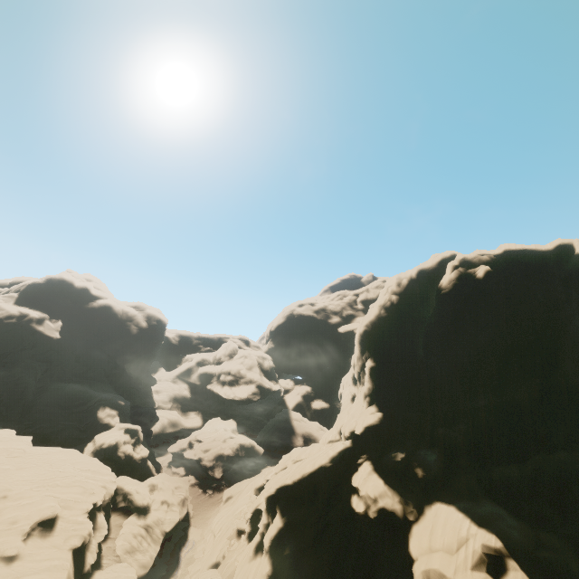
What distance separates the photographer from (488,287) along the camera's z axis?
2906cm

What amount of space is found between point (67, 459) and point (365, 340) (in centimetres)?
4214

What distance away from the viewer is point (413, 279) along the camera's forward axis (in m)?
33.6

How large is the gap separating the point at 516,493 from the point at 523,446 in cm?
516

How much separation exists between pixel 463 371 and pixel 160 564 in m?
43.9

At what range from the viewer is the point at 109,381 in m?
65.8

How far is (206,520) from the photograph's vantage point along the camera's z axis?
4656 centimetres

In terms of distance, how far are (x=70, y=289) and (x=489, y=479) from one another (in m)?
85.6

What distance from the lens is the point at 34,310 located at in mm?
57406

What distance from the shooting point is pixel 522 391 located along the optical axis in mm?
29281

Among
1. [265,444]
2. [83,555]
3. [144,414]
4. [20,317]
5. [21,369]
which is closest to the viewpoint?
[83,555]

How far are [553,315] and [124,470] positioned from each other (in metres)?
62.7

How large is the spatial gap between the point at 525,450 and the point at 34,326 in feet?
249

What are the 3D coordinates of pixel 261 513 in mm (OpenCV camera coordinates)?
(-3303, 26804, 34656)

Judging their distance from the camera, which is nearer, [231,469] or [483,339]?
[483,339]

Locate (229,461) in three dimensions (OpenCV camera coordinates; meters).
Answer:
(-12.46, 35.68, 59.94)

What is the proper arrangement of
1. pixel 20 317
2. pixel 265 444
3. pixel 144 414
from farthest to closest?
pixel 265 444 → pixel 144 414 → pixel 20 317

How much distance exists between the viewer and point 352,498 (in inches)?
1067

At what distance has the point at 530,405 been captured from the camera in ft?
94.8

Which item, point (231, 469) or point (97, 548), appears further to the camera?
point (231, 469)

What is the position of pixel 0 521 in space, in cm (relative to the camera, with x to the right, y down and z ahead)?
(-2607, 2093, 2611)

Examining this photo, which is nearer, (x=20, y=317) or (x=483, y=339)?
(x=483, y=339)

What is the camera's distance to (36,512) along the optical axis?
1101 inches
